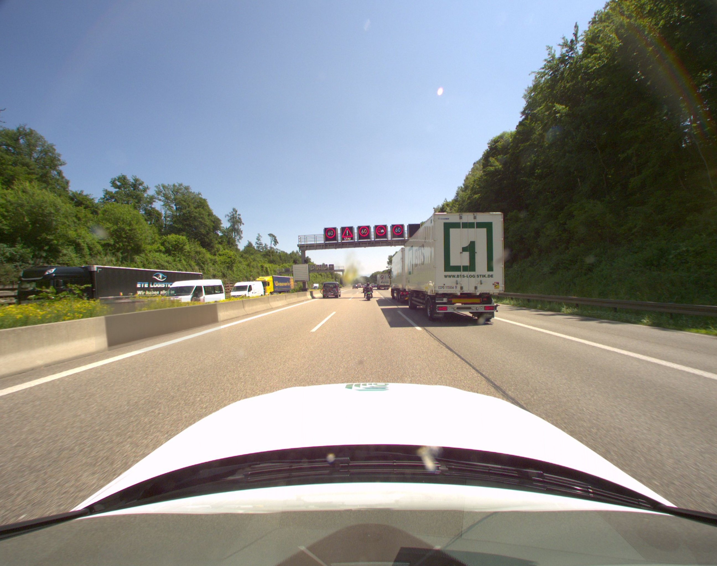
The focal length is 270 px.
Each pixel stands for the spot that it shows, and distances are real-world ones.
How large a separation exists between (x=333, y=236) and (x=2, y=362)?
2674cm

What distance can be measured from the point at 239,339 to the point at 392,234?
2436cm

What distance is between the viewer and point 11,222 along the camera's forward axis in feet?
73.6

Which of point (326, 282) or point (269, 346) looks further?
point (326, 282)

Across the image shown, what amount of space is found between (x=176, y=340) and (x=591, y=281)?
21.1 meters

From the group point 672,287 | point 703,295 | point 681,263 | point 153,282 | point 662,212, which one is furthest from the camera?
point 153,282

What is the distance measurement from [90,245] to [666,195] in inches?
2049

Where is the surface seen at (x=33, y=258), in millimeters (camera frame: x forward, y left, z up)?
(24307, 29923, 2017)

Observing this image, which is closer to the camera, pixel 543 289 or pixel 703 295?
pixel 703 295

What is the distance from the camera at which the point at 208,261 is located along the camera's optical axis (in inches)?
2032

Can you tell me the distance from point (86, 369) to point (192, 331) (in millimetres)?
4261

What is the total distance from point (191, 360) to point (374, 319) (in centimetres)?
708

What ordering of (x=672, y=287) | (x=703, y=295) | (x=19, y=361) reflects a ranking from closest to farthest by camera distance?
1. (x=19, y=361)
2. (x=703, y=295)
3. (x=672, y=287)

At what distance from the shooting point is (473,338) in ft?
23.9

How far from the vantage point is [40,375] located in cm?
480

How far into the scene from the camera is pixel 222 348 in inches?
262

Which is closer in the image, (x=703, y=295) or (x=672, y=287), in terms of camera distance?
(x=703, y=295)

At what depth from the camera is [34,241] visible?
2491 cm

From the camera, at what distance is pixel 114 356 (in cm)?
597

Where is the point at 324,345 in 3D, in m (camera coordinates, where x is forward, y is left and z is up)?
(6.71, 0.98, -1.58)

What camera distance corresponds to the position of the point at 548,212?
26.4 m

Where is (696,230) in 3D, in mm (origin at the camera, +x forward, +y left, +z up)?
(13492, -16759, 2524)

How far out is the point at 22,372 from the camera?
4869 millimetres
